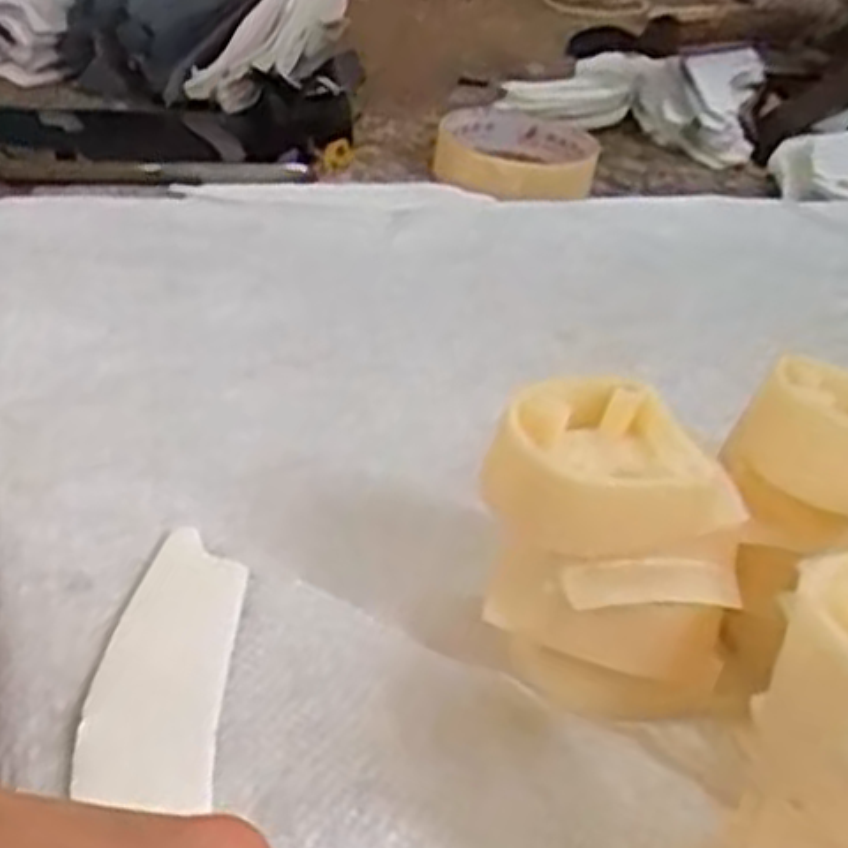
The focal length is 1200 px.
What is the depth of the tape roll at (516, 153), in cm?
64.3
